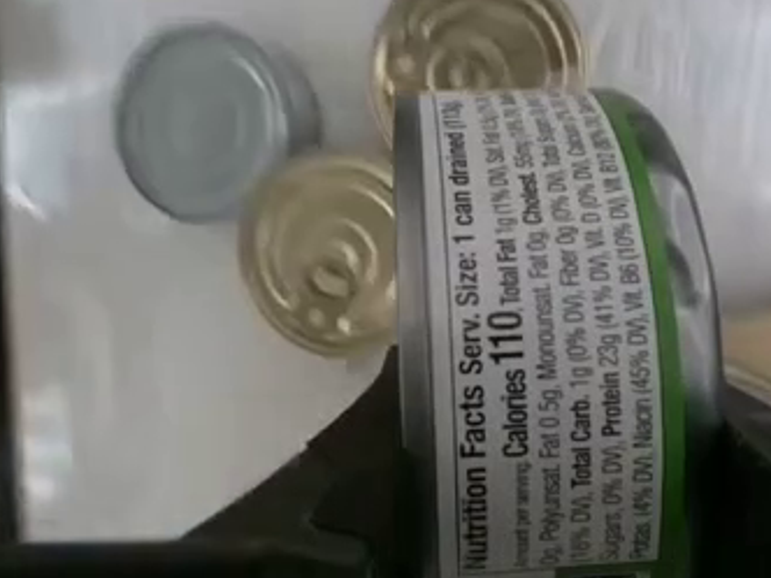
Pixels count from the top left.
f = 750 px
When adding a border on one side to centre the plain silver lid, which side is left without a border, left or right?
right
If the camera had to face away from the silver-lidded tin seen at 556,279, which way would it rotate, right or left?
left
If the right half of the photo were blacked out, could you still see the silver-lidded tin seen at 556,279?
no
